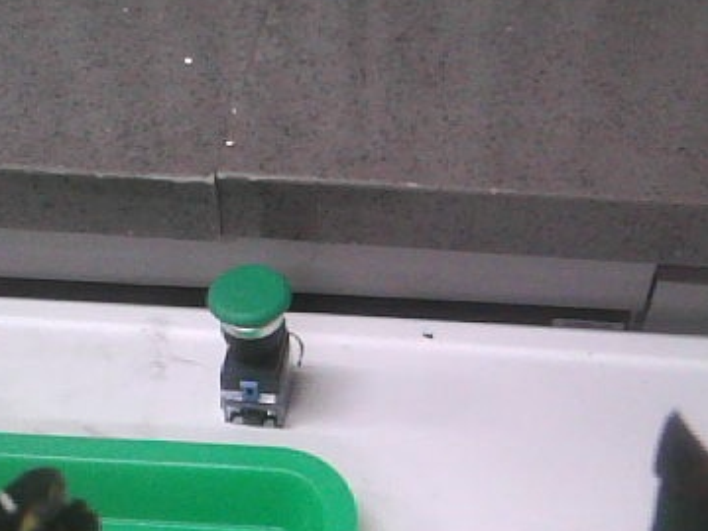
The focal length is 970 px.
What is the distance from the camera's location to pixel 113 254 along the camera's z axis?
0.523m

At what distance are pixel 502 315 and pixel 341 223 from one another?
0.114m

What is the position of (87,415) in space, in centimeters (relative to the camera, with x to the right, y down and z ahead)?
(-13.1, 7.4, 47.5)

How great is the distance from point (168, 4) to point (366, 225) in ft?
0.727

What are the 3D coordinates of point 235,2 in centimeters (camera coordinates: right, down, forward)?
(-7.4, -16.3, 60.4)

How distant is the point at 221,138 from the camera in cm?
49.1

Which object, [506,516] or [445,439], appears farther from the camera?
[445,439]

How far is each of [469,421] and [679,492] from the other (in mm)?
373

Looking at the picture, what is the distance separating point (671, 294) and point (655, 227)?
0.063 metres

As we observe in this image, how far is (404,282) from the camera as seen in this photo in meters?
0.525

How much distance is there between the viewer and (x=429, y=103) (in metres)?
0.518

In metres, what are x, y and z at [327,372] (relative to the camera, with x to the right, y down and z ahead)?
(-0.014, 0.055, 0.498)

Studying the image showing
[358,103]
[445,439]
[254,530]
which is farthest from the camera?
[358,103]

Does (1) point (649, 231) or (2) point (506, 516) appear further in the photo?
(1) point (649, 231)

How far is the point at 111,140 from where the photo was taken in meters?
0.488

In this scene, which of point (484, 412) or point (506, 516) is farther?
point (484, 412)

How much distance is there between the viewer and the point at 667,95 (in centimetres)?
52.6

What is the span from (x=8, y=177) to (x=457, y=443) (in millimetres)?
254

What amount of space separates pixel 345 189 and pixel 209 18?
0.607ft

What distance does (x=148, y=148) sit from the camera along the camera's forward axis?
19.06 inches

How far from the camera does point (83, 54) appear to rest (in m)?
0.554

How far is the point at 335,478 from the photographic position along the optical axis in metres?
0.412

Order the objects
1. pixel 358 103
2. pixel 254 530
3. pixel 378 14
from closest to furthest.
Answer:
pixel 254 530, pixel 358 103, pixel 378 14
